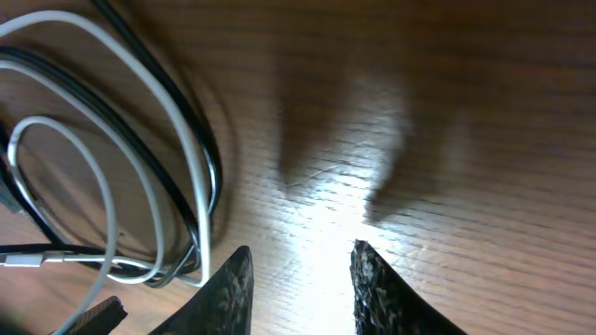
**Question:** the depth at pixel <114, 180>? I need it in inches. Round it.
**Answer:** About 5 in.

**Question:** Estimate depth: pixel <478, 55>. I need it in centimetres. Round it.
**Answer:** 7 cm.

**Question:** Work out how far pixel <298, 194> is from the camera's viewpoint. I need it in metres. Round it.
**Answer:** Approximately 0.11 m.

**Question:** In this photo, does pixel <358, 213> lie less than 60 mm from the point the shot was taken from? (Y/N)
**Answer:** N

